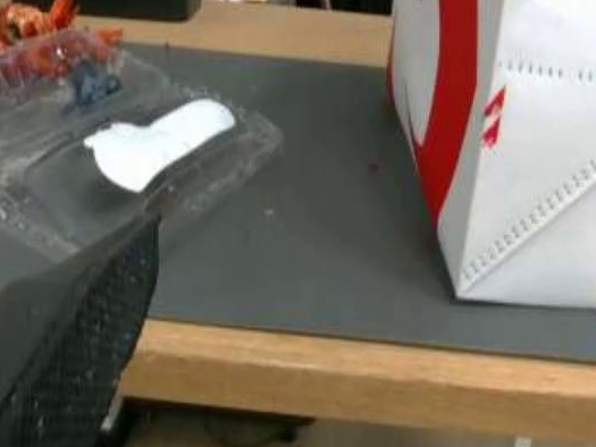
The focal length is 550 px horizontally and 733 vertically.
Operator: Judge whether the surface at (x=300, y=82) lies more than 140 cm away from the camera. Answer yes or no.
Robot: No
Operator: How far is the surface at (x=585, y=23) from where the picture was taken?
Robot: 24.8 cm
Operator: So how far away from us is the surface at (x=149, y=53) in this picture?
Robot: 61.9 cm
